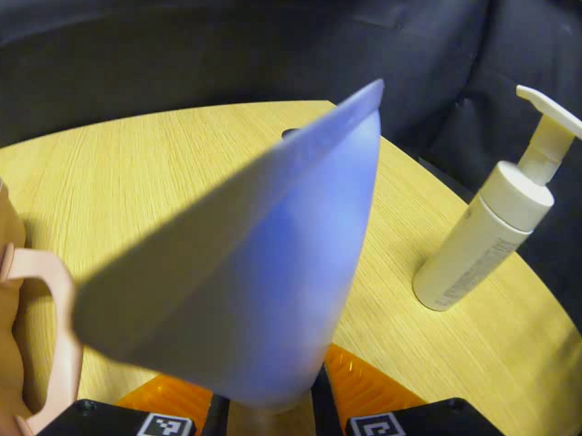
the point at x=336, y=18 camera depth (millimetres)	348
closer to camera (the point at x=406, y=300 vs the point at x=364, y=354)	point at x=364, y=354
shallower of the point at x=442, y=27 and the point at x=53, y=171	point at x=53, y=171
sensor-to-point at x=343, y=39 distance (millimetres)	384
